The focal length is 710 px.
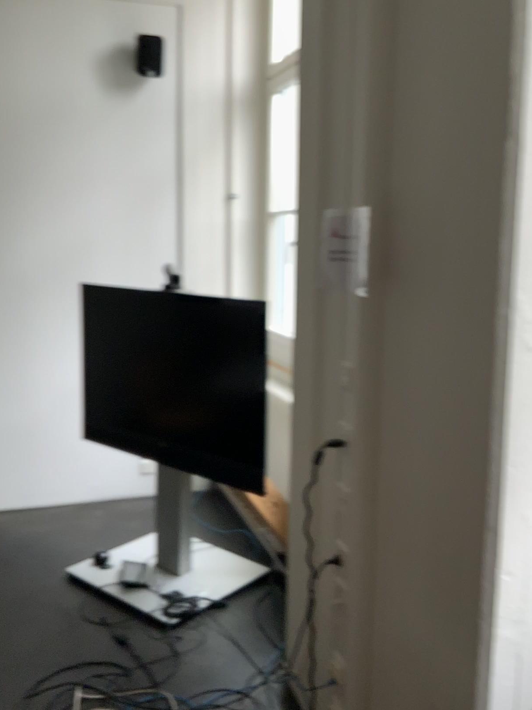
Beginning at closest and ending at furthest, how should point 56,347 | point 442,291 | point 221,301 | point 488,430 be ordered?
point 488,430, point 442,291, point 221,301, point 56,347

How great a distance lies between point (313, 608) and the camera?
2516mm

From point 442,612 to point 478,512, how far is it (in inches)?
12.8

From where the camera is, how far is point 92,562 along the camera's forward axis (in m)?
3.69

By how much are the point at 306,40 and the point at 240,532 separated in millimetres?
2610

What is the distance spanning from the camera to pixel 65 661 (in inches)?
110

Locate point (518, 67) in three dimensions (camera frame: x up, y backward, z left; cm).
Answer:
(55, -133, -48)

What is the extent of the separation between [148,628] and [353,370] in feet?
5.36

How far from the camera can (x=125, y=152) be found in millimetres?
4237

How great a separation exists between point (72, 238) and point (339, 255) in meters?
2.49

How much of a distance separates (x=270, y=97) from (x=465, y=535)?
351 centimetres

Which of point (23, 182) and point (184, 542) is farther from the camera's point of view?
point (23, 182)

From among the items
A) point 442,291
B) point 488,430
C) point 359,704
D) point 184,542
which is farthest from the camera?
point 184,542

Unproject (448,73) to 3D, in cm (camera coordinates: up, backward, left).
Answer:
(65, -162, -43)

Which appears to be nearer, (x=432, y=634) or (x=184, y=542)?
(x=432, y=634)

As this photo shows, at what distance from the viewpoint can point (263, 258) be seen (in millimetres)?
4586

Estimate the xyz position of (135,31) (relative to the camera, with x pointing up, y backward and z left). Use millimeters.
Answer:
(1912, -4125, 772)

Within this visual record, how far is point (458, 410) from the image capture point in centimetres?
162

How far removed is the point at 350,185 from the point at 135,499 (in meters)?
2.87

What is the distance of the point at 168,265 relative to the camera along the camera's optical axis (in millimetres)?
4386

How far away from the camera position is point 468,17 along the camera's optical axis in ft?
5.01

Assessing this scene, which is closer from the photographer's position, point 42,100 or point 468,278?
point 468,278

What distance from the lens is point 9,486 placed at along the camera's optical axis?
14.3 ft
